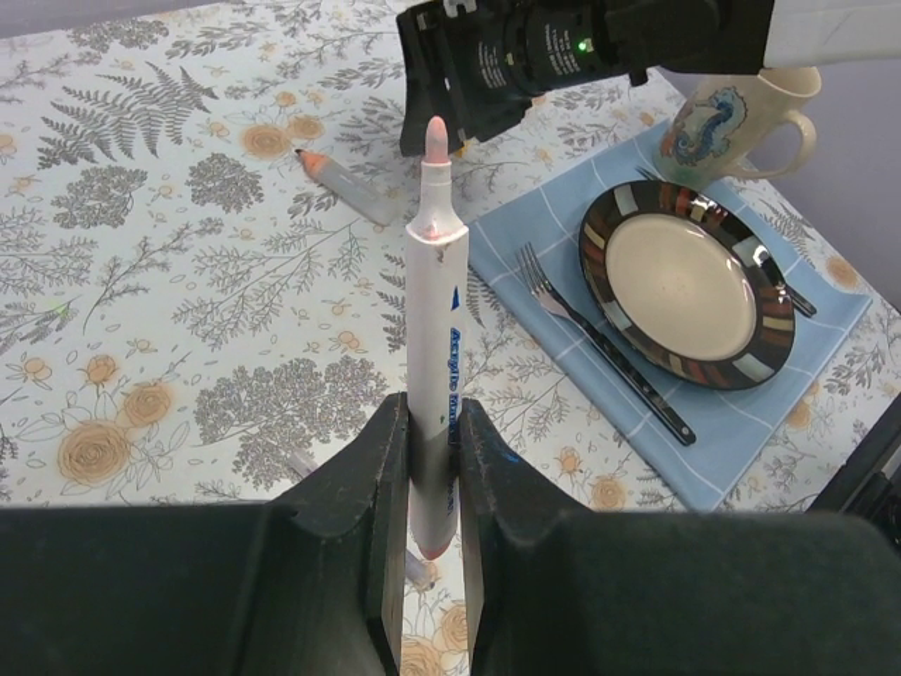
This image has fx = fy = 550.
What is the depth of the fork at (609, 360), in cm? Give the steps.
Actual span ≈ 20.9 cm
Edge pixels: (518, 255), (682, 444)
Span in pixels = sqrt((682 - 518)^2 + (444 - 255)^2) = 250 px
Depth = focal length * actual span / span in pixels = 550 * 20.9 / 250 = 46.0 cm
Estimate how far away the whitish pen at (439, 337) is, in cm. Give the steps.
Actual span ≈ 1.1 cm
Edge pixels: (407, 337), (462, 337)
Span in pixels = 462 - 407 = 55 px
Depth = focal length * actual span / span in pixels = 550 * 1.1 / 55 = 11.0 cm
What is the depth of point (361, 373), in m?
0.41
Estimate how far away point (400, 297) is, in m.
0.45
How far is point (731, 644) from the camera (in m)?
0.03
